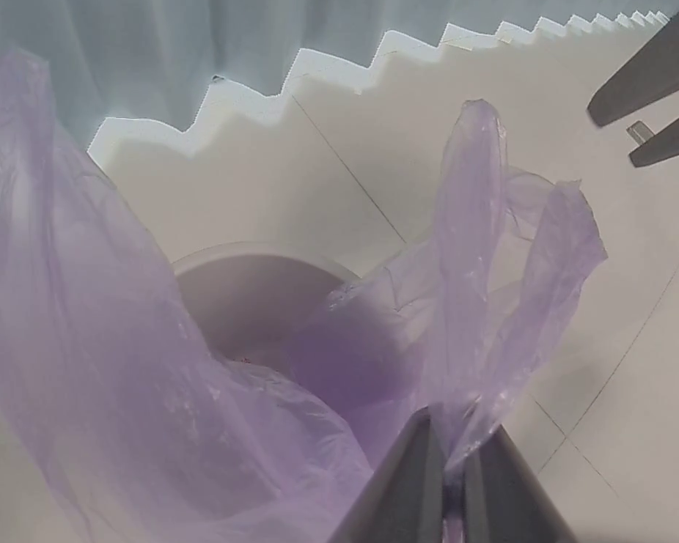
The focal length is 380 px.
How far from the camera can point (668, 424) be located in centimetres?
47.5

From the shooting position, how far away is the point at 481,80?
2.454ft

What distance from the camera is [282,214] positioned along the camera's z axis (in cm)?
57.9

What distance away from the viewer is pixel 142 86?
510 millimetres

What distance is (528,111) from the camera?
723 millimetres

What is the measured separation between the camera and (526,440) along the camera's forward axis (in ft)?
1.533

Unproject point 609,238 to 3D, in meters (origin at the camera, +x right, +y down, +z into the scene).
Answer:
(0.516, -0.051, 0.611)

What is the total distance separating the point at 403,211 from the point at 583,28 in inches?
42.88

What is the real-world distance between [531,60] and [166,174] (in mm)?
898

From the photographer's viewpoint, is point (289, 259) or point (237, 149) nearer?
point (289, 259)

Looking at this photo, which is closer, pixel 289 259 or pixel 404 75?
pixel 289 259

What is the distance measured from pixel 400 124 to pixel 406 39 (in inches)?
11.23

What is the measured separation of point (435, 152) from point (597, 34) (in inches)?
38.96

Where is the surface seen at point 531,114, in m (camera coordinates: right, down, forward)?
(0.418, -0.348, 0.722)

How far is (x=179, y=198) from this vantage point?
0.571 m

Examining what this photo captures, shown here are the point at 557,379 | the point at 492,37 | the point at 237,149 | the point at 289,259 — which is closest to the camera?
the point at 289,259

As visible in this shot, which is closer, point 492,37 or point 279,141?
point 279,141

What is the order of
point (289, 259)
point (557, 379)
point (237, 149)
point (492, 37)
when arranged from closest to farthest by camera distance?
point (289, 259) < point (557, 379) < point (237, 149) < point (492, 37)

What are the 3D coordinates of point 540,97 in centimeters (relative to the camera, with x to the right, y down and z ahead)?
(46.6, -41.2, 75.3)

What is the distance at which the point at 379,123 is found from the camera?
66.1 centimetres

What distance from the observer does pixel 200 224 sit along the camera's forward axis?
56.0 centimetres

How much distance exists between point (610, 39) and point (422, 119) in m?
1.002

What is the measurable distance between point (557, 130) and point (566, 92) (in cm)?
17.9
